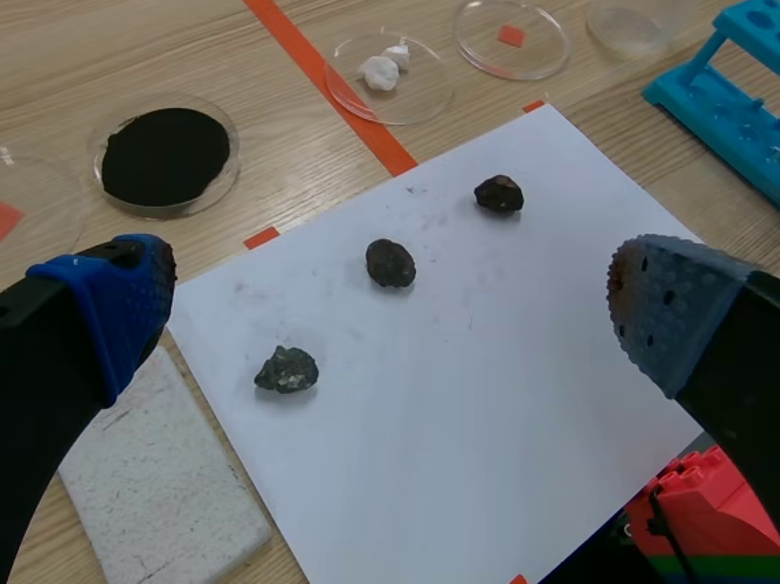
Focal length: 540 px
> Is the width of the dark rock @ <292, 371> above 4 centimeters? (Y/N)
N
